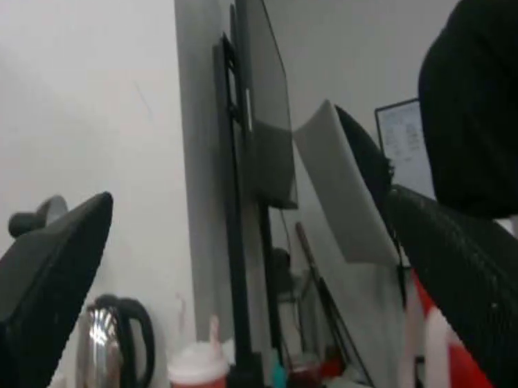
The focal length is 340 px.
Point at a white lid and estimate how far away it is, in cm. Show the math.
Position in the image: (199, 364)
Edge pixels: (168, 369), (224, 358)
Apparent span = √((224 - 168)² + (369 - 358)²) = 57 px
Physical span ≈ 8.1 cm
Depth = focal length · physical span / apparent span = 340 · 8.1 / 57 = 48.3 cm
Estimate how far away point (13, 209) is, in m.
1.13
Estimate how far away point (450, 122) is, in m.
0.92
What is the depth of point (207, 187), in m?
1.07
